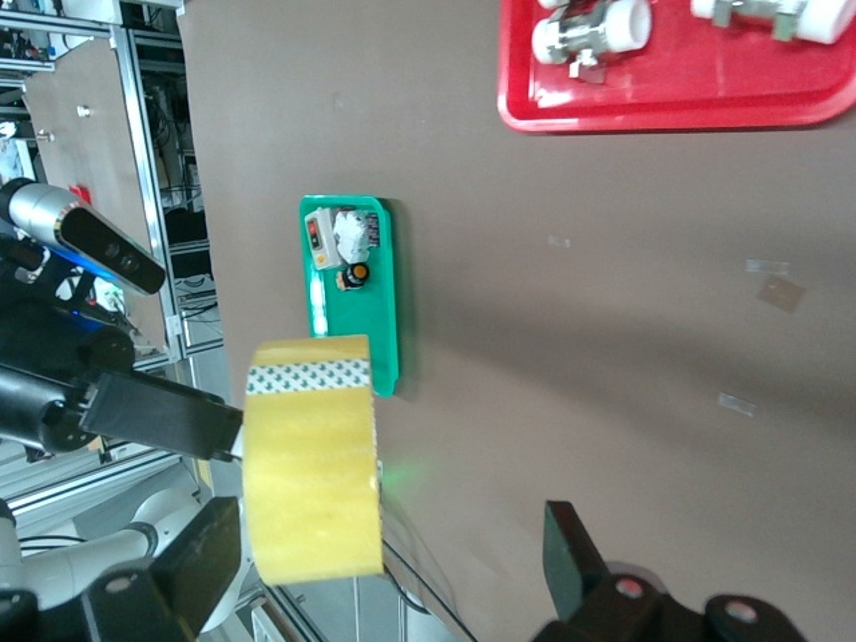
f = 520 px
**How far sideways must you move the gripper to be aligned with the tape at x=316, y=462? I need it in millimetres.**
34 mm left to line up with the tape at x=316, y=462.

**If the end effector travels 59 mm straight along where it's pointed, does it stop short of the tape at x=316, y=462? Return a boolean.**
False

